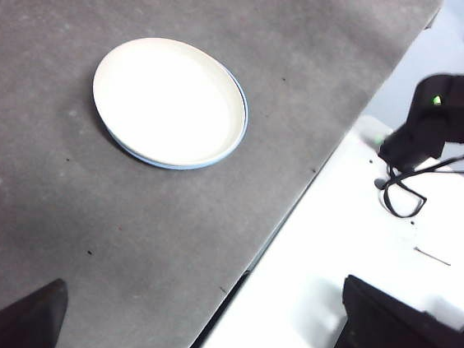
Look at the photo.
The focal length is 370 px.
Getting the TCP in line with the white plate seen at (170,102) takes 0.052m to the left and 0.014m up.
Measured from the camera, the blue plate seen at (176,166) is 0.474m away.
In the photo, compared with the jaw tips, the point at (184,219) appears higher.
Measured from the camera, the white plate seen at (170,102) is 0.521m away.
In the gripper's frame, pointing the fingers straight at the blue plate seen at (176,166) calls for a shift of 0.040m to the left and 0.058m down.
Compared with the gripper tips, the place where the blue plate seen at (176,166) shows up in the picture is higher.
